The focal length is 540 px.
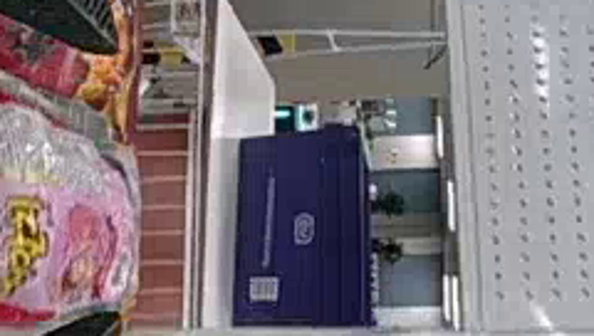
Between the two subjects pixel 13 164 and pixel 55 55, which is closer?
pixel 13 164

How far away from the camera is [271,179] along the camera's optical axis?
1.40 meters

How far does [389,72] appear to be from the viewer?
2.60 metres

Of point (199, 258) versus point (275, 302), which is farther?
point (275, 302)

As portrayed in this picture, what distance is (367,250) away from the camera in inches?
50.97

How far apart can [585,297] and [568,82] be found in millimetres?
191

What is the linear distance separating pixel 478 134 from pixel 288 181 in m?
0.93

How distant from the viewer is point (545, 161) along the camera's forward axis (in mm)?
459

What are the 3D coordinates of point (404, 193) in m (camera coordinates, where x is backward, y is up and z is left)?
(-6.081, -0.299, -1.236)

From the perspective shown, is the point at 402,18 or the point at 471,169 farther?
the point at 402,18

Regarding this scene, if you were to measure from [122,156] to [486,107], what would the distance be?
323mm

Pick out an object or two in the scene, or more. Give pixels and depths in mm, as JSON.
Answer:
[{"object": "pink bag", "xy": [30, 231], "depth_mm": 330}]

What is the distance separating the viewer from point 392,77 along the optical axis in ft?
8.73

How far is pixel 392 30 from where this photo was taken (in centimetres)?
229.1

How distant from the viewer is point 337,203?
1328 mm

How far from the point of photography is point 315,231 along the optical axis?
4.362 ft

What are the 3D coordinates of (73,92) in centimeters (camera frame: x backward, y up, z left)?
(-44.4, 6.0, 17.9)

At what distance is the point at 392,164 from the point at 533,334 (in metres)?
5.82
